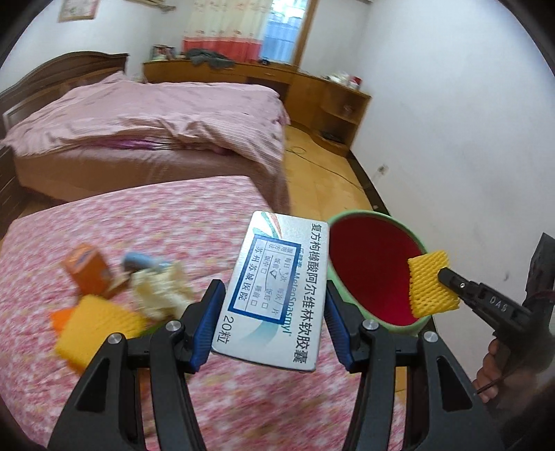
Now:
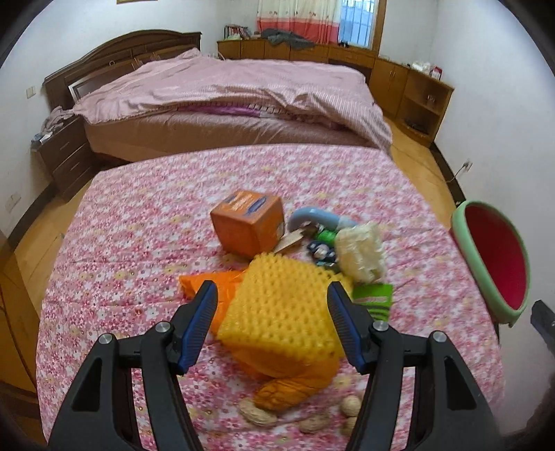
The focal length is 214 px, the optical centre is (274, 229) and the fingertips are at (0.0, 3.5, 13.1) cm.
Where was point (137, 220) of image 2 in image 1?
[33, 267]
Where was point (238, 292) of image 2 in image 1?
[68, 323]
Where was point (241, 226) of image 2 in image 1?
[72, 274]
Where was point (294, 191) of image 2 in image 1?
[136, 234]
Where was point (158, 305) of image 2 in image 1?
[44, 334]
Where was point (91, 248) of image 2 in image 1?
[8, 291]
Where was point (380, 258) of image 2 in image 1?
[167, 298]
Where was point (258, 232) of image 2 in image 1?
[83, 279]
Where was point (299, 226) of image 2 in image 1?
[127, 268]
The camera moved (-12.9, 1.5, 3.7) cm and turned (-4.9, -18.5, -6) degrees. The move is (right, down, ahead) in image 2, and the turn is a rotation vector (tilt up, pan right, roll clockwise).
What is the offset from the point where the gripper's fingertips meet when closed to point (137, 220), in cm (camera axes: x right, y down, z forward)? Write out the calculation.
Match in image 1: (33, 267)
Lens distortion: too large to triangulate
Depth: about 22.7 cm
Right of the camera: about -17.2 cm
Down from the camera: about -1.1 cm
Offset = (right, down, depth) - fingertips = (-17.2, -1.1, 22.7) - (0.0, 3.5, 13.1) = (-17.2, -4.6, 9.6) cm
If I closed now, would that point be between the fingertips? no
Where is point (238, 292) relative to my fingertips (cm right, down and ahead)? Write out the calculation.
Match in image 1: (68, 323)
Lens distortion: too large to triangulate
Depth: about 13.6 cm
Right of the camera: about -2.4 cm
Down from the camera: about 4.2 cm
Offset = (right, down, depth) - fingertips = (-2.4, 4.2, 13.6) - (0.0, 3.5, 13.1) = (-2.4, 0.7, 0.5) cm
If I closed now, would that point be between the fingertips? maybe
